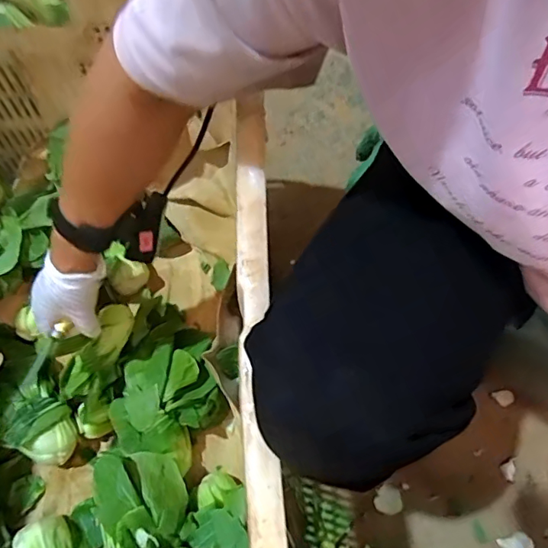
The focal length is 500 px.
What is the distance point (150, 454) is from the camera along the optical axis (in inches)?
22.13

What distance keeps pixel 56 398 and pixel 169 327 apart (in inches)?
6.39

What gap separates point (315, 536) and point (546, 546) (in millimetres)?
295

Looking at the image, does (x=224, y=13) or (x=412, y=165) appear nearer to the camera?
(x=224, y=13)

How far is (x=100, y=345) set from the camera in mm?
624

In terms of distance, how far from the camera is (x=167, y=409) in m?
0.587

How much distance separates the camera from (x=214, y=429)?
2.135 ft

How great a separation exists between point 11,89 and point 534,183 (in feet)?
1.852

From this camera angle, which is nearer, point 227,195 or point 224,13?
point 224,13

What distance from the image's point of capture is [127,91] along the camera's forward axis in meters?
0.352

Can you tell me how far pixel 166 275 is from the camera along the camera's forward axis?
2.361ft

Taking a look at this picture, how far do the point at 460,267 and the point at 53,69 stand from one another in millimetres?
472

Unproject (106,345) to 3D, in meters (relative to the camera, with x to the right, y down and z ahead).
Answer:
(-0.211, 0.091, 0.627)

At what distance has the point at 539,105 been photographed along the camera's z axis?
219 millimetres

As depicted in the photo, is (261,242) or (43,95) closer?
(261,242)

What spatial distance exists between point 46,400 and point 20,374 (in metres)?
0.052

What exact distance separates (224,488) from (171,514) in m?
0.073

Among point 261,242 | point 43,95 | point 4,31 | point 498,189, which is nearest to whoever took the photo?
point 498,189

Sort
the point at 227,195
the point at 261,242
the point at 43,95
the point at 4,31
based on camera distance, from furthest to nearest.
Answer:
the point at 227,195 > the point at 43,95 > the point at 4,31 > the point at 261,242

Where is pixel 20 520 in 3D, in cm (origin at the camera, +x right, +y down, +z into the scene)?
(-30.6, 29.8, 59.4)

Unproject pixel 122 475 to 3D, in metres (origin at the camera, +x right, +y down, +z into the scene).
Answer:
(-0.162, 0.216, 0.525)

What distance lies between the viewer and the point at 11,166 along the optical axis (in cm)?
69.0

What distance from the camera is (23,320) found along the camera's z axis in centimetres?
65.4
